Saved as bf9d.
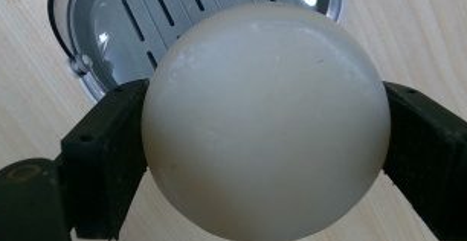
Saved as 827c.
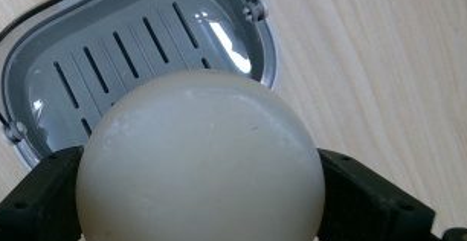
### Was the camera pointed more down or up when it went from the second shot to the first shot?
down

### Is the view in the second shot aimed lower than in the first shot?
no

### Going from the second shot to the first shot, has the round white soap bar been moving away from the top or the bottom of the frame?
the bottom

